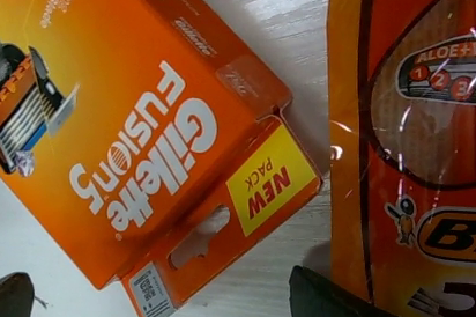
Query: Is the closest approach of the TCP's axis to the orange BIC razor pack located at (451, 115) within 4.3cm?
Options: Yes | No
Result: No
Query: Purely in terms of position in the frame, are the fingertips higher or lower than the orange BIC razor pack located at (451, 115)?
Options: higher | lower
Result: lower
